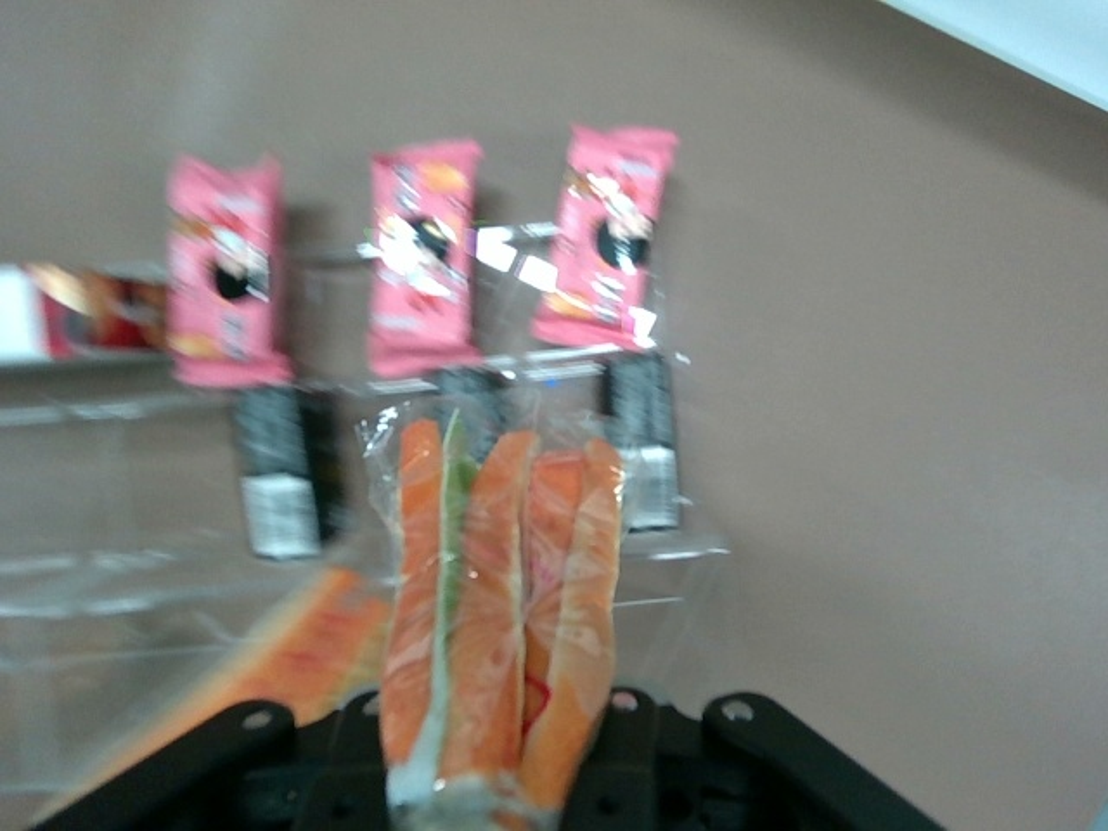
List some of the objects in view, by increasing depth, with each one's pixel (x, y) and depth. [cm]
- pink snack packet: [610, 203], 34.3 cm
- pink snack packet: [419, 314], 34.6 cm
- pink snack packet: [224, 307], 34.8 cm

